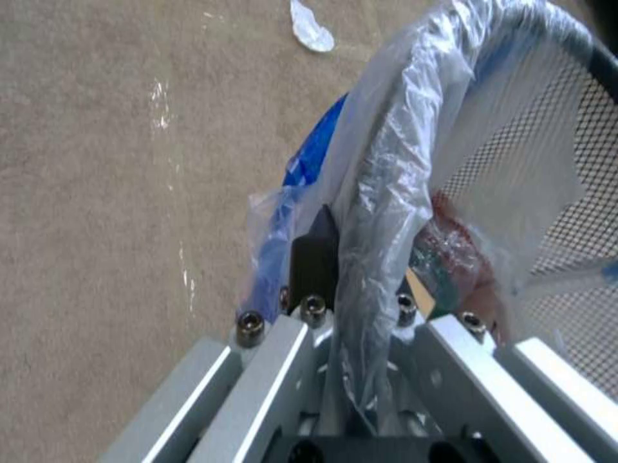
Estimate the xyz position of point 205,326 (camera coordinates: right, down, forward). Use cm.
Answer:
(-15.3, 10.5, 45.4)

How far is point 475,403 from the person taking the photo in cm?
6.8

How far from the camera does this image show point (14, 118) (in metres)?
0.405

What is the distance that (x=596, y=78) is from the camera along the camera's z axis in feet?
0.462

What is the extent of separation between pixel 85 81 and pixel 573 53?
0.559 meters

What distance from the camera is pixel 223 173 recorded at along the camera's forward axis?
53.0 centimetres

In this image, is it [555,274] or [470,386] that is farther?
[555,274]

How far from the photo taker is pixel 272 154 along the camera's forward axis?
58.7cm

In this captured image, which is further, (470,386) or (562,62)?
(562,62)

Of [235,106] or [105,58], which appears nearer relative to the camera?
[105,58]

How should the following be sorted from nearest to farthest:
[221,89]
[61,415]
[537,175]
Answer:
[537,175] < [61,415] < [221,89]

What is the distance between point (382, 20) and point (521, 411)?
943 mm

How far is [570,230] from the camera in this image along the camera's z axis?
7.22 inches

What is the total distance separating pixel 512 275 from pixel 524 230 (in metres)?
0.027

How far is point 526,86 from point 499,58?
0.025 metres

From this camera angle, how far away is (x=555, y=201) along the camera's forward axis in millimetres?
181

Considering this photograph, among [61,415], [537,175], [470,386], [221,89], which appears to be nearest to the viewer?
[470,386]

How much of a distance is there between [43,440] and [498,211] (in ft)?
1.555

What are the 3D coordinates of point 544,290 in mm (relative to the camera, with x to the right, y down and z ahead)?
(150, 29, 202)

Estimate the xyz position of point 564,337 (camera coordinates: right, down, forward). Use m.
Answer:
(0.158, 0.050, 0.196)

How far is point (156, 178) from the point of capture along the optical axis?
47.3 centimetres

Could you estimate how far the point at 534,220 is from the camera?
7.57 inches

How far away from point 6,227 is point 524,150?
0.524 m
